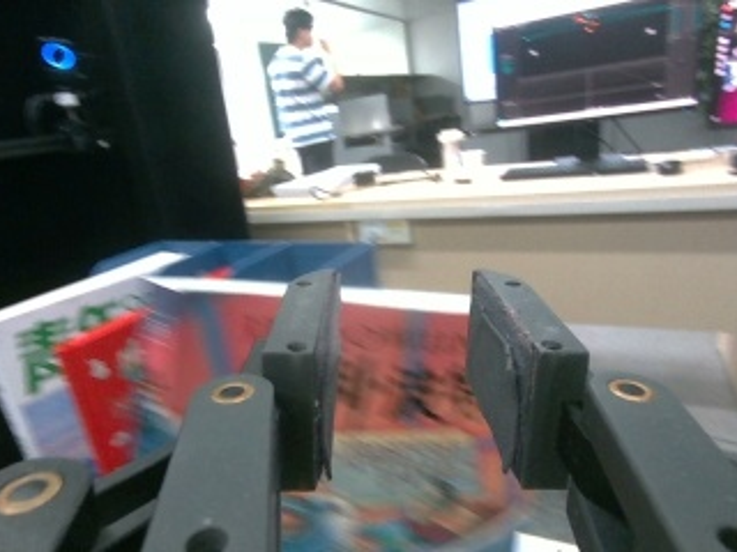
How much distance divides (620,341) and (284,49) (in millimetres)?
3201

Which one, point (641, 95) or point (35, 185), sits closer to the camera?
point (35, 185)

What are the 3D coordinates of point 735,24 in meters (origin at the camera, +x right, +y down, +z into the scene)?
(1.052, -0.723, 1.446)

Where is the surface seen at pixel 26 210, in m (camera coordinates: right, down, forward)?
(-0.834, -0.160, 1.197)

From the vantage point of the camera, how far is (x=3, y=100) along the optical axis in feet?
3.79

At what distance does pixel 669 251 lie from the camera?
1.36m

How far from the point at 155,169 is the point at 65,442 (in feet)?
3.67

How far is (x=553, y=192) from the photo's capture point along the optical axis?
1.44 metres

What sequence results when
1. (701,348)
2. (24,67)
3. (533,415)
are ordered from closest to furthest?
(533,415) → (24,67) → (701,348)

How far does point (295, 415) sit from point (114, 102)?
1500 mm

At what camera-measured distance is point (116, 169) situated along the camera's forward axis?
139.9cm

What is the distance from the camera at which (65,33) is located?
4.119 feet

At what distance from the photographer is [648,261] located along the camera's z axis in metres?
1.39

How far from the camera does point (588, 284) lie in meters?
1.47

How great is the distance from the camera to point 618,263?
1420 mm

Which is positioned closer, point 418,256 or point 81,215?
point 81,215

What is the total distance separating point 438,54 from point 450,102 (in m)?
0.47
